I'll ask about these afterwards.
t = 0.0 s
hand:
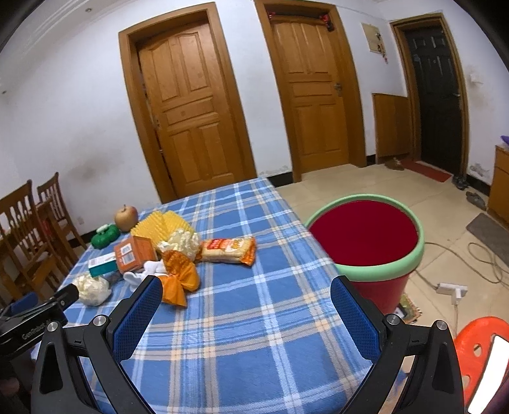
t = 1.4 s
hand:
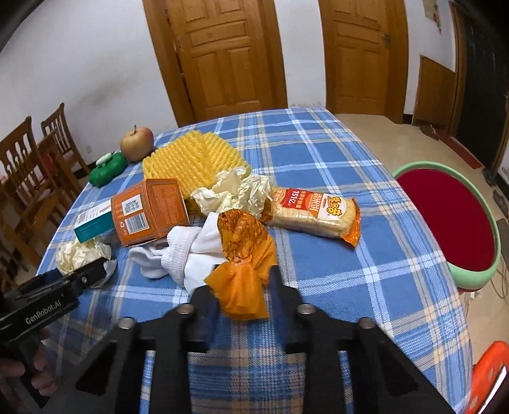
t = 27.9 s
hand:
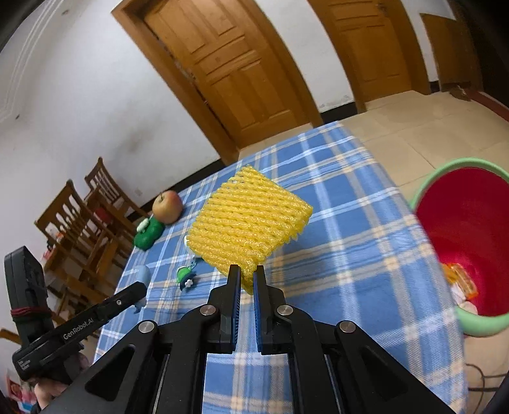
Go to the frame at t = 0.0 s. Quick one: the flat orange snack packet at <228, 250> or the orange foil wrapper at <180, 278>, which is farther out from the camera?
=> The more distant is the flat orange snack packet.
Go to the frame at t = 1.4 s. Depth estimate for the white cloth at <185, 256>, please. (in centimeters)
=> Around 12.7 cm.
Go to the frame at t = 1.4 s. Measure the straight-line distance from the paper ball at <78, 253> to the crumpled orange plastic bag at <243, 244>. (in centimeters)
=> Roughly 16.5 cm in a straight line.
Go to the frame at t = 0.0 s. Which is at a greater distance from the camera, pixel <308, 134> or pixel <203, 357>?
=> Pixel <308, 134> is farther.
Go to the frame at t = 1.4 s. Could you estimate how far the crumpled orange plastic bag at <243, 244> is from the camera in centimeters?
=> Roughly 11.9 cm from the viewpoint.
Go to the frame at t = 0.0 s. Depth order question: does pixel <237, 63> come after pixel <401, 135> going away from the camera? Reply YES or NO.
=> NO.
